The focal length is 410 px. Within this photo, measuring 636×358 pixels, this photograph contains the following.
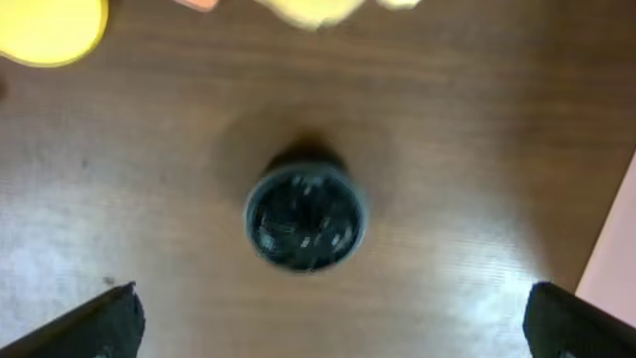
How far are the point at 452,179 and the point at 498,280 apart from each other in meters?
0.065

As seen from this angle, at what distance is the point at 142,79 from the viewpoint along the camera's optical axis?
17.4cm

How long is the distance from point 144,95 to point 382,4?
0.355ft

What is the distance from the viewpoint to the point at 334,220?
0.562 ft

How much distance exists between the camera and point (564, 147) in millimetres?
182

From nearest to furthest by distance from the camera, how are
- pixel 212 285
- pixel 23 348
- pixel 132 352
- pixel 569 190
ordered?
pixel 23 348, pixel 132 352, pixel 569 190, pixel 212 285

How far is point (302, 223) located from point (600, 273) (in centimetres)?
16.3

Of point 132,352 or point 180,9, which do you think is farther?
point 180,9

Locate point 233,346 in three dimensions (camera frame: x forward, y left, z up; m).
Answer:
(0.228, 0.046, -0.092)

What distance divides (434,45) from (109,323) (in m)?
0.149

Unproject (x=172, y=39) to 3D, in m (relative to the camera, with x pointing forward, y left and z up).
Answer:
(0.168, 0.060, 0.058)

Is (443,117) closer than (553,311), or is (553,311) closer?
(553,311)

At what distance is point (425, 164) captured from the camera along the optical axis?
7.33 inches

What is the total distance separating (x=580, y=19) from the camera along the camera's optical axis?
0.161m

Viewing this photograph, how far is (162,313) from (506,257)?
18.2cm

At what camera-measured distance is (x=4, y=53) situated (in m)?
0.171

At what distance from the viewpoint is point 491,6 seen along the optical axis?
16.0 centimetres

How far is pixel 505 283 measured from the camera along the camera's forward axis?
0.690 ft

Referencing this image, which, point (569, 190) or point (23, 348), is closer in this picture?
point (23, 348)

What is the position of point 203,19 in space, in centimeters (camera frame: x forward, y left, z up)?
(16.5, 4.6, 6.5)

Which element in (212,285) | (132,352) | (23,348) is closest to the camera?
(23,348)

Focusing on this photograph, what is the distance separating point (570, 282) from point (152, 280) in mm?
219

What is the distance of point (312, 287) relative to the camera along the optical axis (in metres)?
0.213
